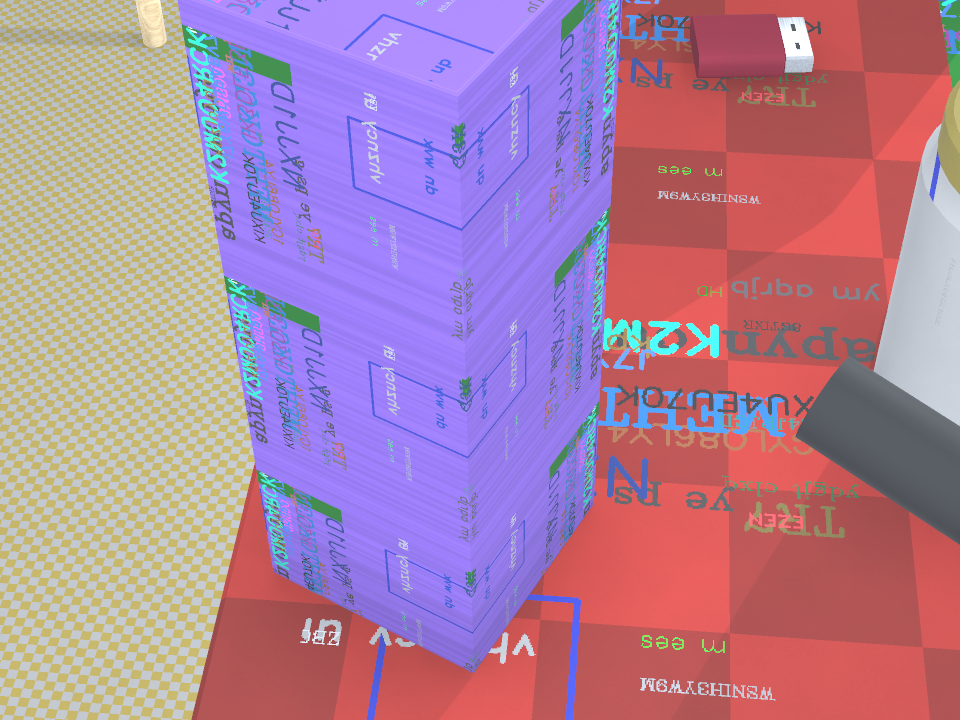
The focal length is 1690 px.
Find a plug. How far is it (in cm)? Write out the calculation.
Pixel: (749, 45)
Edge pixels: (691, 46), (810, 44)
Apparent size = sqrt((810 - 691)^2 + (46 - 44)^2) = 119 px
True size: about 4.8 cm
Depth = focal length * true size / apparent size = 1690 * 4.8 / 119 = 68.2 cm
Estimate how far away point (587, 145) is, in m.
0.408
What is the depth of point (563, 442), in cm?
47.8
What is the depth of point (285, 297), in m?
0.413
